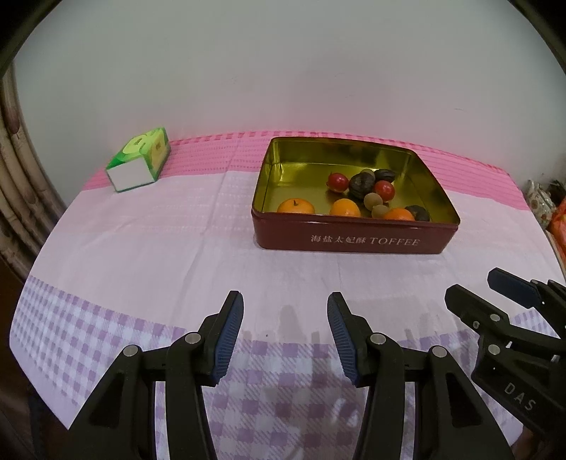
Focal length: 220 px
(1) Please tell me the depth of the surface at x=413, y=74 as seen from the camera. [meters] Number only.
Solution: 0.285
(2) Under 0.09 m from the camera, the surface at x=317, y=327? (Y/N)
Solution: N.
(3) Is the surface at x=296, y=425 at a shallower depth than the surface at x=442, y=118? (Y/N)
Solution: Y.
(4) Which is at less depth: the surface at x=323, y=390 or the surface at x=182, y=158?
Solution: surface at x=323, y=390
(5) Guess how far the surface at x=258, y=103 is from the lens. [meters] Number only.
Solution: 0.381
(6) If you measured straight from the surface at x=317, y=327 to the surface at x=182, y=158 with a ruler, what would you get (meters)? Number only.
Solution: 0.394
